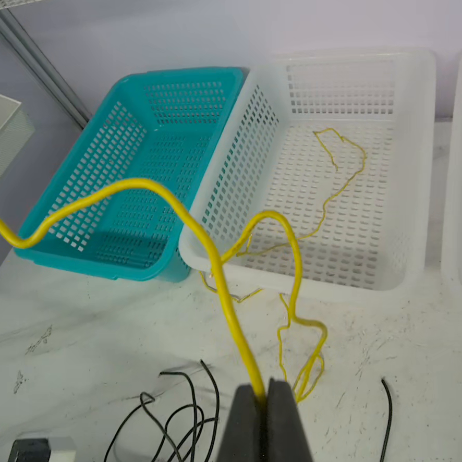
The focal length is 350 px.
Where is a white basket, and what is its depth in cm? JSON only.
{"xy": [368, 94], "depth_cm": 53.5}
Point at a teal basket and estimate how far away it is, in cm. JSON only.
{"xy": [153, 131], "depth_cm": 69.5}
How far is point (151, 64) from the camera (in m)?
0.645
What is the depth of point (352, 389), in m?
0.375
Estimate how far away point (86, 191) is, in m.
0.581
